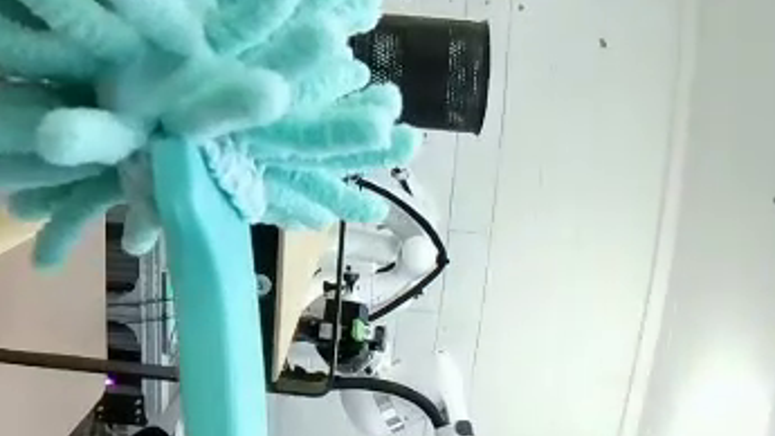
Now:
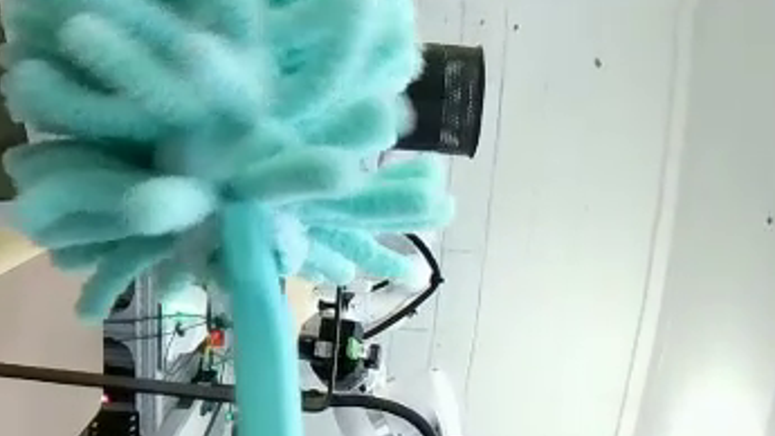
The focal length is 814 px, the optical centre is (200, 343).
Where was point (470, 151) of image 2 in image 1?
[475, 129]
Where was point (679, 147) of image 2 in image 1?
[685, 129]
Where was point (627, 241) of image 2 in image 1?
[633, 224]
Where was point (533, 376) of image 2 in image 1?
[539, 359]
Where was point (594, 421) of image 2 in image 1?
[600, 404]
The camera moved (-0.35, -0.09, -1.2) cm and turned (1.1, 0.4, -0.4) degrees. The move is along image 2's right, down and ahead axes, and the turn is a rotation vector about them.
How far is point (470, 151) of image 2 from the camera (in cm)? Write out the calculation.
In image 1: (475, 129)
Lens distortion: too large to triangulate
Depth ≈ 52.2 cm
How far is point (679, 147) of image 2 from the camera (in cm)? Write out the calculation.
In image 1: (685, 129)
Lens distortion: too large to triangulate
Depth ≈ 307.5 cm
